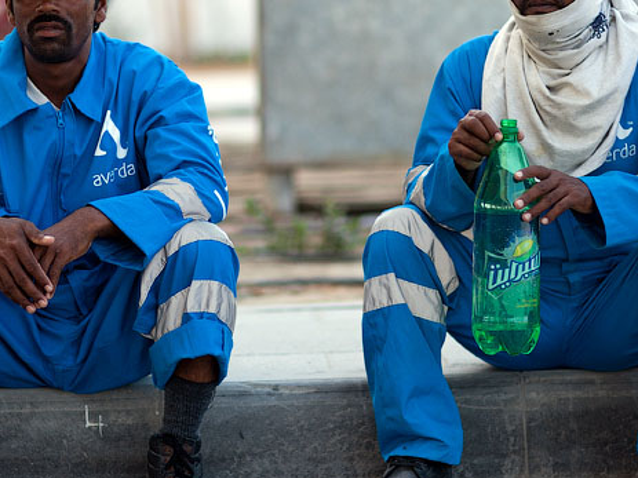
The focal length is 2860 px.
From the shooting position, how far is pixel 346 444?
7.92 metres

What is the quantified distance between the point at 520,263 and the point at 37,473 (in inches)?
60.2

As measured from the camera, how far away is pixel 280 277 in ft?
40.1

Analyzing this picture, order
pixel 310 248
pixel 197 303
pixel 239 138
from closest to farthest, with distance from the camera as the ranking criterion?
pixel 197 303, pixel 310 248, pixel 239 138

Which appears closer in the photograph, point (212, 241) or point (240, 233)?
point (212, 241)

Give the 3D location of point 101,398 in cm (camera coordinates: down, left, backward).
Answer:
(44, 60, -781)

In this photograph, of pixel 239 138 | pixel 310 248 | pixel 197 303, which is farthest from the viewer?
pixel 239 138

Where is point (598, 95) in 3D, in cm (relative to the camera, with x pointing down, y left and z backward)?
(-38, -74, -754)

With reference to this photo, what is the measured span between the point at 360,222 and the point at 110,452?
6.86 metres

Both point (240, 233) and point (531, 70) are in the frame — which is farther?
point (240, 233)

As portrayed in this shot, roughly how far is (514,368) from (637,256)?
0.59 metres

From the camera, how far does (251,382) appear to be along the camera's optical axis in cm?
793

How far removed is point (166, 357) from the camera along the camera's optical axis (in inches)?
284

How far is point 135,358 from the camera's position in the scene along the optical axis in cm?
772

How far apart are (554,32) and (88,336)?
1480mm

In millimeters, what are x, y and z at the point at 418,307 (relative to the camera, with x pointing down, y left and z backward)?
(179, -258, -7434)

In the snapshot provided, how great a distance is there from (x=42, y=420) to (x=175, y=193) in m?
0.80

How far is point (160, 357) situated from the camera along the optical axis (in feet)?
23.8

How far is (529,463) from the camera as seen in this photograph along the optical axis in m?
7.90

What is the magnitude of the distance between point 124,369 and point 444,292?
90 centimetres

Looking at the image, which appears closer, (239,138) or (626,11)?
(626,11)

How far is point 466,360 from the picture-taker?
329 inches

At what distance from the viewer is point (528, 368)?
26.0 feet
